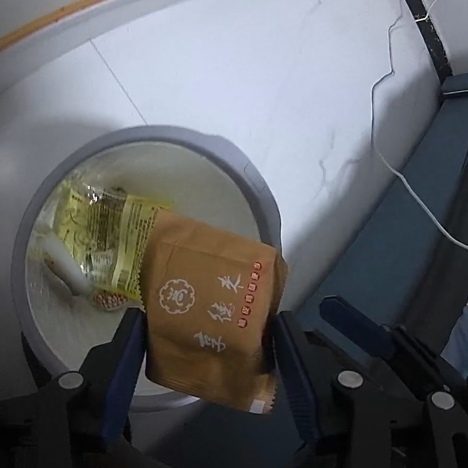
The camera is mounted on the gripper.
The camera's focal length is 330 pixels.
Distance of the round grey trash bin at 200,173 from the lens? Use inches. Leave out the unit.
10.5
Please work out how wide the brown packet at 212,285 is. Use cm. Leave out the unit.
4.3
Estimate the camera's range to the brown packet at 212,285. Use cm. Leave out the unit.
11.0
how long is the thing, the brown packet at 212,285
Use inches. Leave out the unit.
2.4
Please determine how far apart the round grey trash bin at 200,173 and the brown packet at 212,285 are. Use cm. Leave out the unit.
17.2
